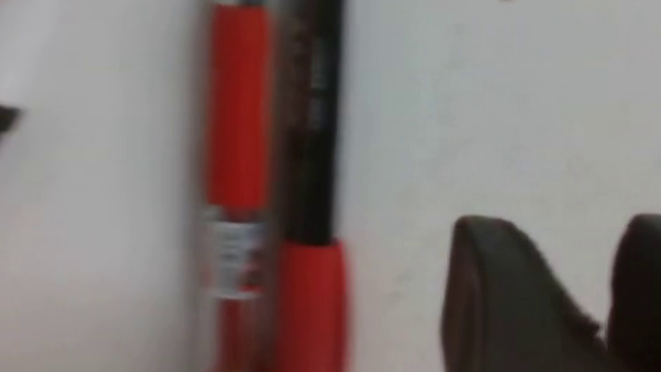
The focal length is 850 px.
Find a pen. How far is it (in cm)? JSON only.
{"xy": [233, 236], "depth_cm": 15.9}
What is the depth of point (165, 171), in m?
0.161
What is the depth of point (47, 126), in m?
0.157
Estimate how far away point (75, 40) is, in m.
0.154
